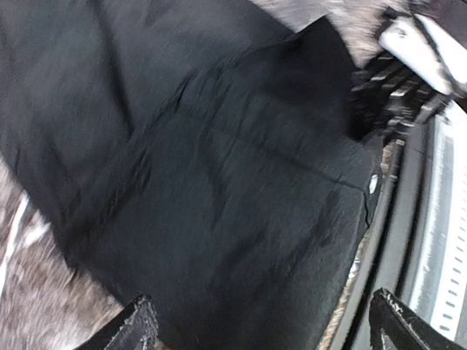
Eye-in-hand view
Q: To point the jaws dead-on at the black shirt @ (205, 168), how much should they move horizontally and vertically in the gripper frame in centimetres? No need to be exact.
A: Shift it 4 centimeters left and 0 centimeters up.
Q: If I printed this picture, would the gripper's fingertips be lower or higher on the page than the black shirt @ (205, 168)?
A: The gripper's fingertips are lower in the picture.
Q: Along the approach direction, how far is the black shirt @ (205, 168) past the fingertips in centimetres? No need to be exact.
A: About 11 centimeters, forward only.
